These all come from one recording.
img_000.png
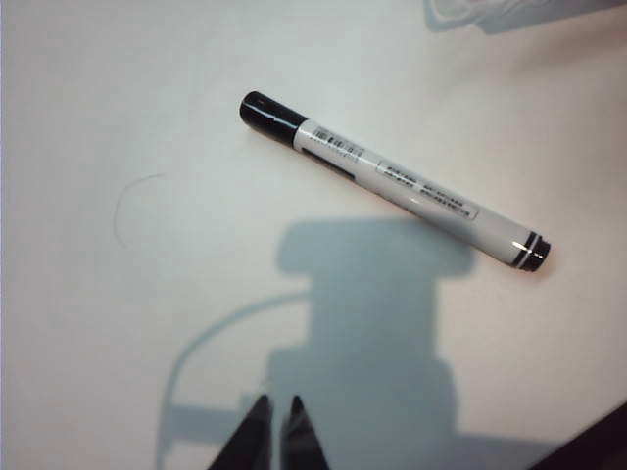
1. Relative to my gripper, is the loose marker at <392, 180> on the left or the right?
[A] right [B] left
A
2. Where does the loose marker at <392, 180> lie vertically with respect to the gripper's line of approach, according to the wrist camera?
up by 1.1 cm
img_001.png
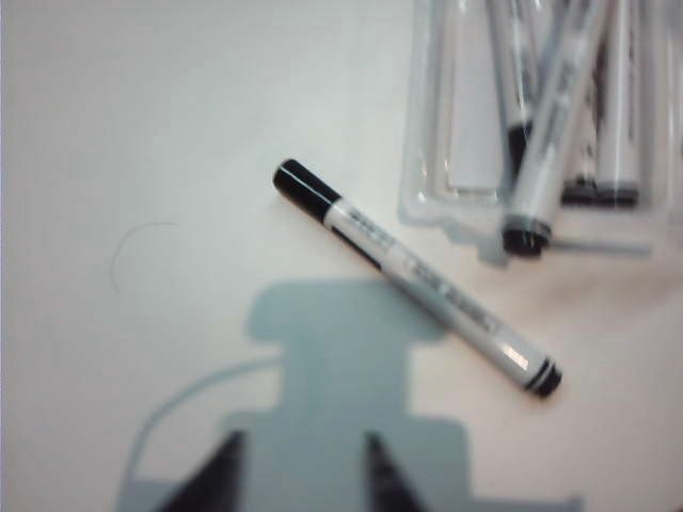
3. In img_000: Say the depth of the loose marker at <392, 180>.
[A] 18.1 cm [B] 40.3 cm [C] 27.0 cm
A
